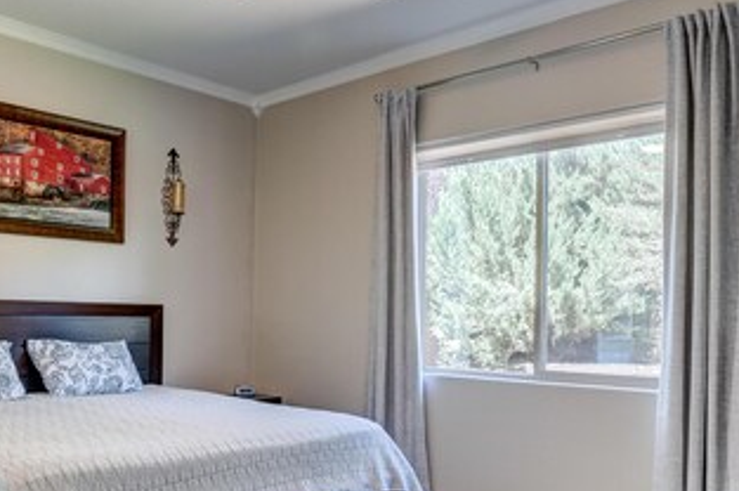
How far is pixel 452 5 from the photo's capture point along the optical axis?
4.05 m

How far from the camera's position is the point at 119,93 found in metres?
4.77

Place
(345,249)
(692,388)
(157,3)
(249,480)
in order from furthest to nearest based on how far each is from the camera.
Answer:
1. (345,249)
2. (157,3)
3. (692,388)
4. (249,480)

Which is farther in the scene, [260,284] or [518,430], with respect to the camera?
[260,284]

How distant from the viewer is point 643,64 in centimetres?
373

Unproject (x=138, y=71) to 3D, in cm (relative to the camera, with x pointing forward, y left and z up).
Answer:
(487, 157, 116)

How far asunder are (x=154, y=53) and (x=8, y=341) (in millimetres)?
2040

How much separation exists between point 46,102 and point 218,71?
3.92 feet

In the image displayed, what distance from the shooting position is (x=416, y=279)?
444cm

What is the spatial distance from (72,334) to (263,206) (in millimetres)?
1781

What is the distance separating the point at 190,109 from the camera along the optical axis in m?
5.19

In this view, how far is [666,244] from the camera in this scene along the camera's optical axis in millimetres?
3493

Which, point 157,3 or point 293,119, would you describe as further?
point 293,119

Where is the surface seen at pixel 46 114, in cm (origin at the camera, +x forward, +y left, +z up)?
(433, 197, 79)

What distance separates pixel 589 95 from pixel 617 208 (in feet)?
2.01

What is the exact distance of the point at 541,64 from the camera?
4086mm

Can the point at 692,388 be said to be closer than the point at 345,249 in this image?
Yes

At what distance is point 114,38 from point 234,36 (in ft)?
2.47

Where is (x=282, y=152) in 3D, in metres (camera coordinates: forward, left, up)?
(5.41, 0.67, 0.68)

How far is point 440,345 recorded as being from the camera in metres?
4.48

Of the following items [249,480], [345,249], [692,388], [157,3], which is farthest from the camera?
[345,249]

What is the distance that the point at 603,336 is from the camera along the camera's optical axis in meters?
3.84

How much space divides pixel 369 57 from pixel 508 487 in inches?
111
